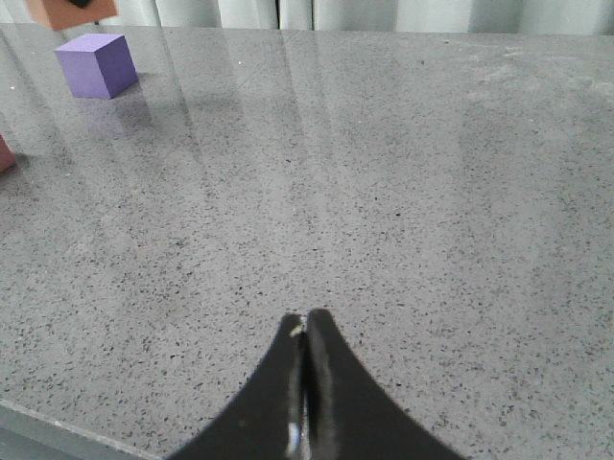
<question>If you stood where the camera is, facing the same way, which way, right or left, would you turn your head to look straight at the orange cube located at column 59, row 14?</question>
<answer>Left.</answer>
<question>A card covers exactly one half of the image, left or right. Which half must it be if the orange cube located at column 59, row 14 is hidden?</question>
<answer>Left.</answer>
<question>If the camera pans right, does the purple cube located at column 94, row 59 leave the frame later or earlier than whatever is at the centre right now?</question>
<answer>Earlier.</answer>
